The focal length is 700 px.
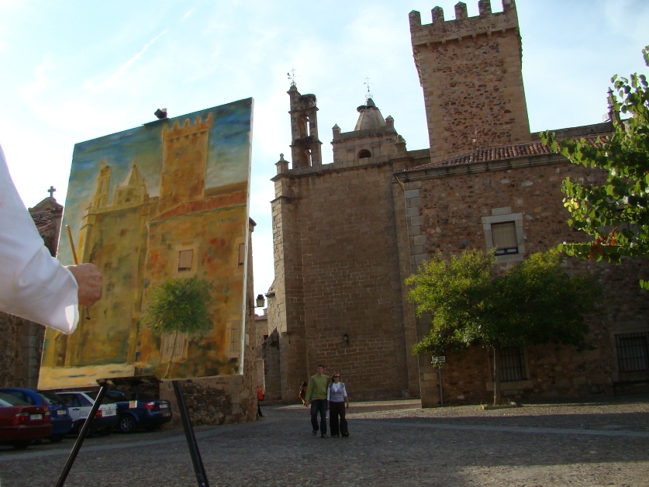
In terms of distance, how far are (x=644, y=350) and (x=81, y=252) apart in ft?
53.3

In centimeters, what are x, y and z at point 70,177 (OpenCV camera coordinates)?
(-215, -55, 584)

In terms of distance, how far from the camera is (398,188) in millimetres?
29405

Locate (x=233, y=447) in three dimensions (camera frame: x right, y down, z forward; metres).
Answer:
(-1.43, 3.18, 10.90)

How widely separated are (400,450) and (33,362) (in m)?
16.5

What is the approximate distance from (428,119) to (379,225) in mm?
4854

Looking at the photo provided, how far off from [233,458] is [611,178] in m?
5.84

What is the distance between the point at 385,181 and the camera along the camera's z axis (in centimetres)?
2988

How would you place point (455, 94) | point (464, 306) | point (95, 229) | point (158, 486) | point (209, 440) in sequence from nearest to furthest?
point (95, 229) → point (158, 486) → point (209, 440) → point (464, 306) → point (455, 94)

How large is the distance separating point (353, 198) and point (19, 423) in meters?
19.4

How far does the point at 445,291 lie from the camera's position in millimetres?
16216

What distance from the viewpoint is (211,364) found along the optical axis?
478 centimetres

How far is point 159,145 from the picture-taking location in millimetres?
5458

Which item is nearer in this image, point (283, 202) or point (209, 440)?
point (209, 440)

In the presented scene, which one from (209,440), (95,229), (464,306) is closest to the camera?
(95,229)

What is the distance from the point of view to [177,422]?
18503 millimetres

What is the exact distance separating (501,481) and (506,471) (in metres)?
0.65

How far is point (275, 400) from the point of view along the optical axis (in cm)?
2969

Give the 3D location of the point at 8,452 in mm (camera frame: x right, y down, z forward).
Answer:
(-5776, 3816, 12622)

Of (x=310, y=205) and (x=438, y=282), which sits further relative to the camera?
(x=310, y=205)

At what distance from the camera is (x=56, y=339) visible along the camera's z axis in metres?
5.43

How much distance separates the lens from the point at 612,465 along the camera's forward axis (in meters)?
7.12

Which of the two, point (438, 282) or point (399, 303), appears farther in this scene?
point (399, 303)
